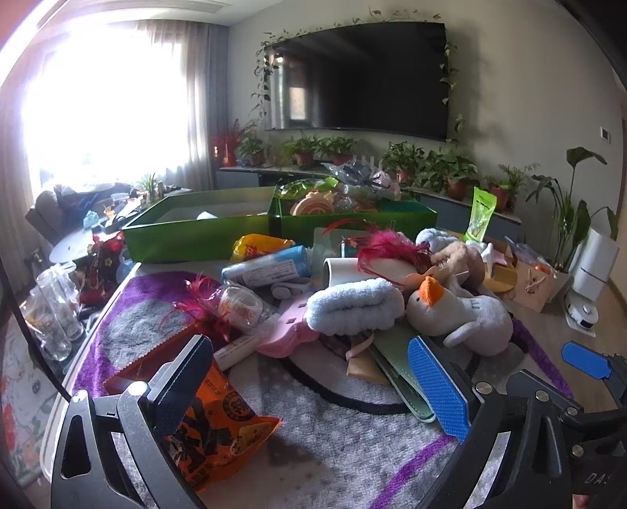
**Question:** The orange snack bag at (220, 432) stays put while the pale blue plush roll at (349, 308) is moved to it. Is that move closer to the camera or farther from the camera? Format: JSON
**Answer:** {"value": "closer"}

**Question:** For the white plush duck, the stationary target, which direction must the pale blue plush roll be moved horizontally in the image? Format: JSON
**Answer:** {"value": "right"}

**Question:** If you start at the orange snack bag at (220, 432) and move toward the green wallet in the picture, do you go down or up? Format: JSON
**Answer:** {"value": "up"}

**Question:** In the wrist camera image, does the orange snack bag at (220, 432) need to be moved right or left to be at the green wallet? Format: JSON
**Answer:** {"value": "right"}

